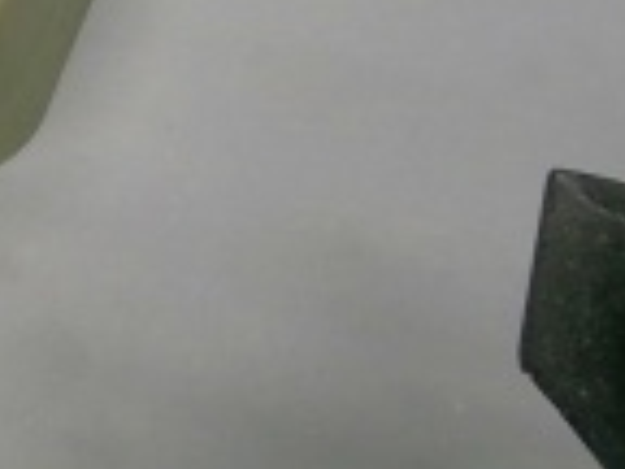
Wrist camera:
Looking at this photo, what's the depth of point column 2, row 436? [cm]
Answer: 15.5
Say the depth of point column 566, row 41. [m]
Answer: 0.199
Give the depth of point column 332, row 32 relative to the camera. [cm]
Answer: 20.1
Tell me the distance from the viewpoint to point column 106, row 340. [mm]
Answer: 164
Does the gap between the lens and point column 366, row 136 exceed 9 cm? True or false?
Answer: True.
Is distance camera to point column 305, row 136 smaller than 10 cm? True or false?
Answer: False.
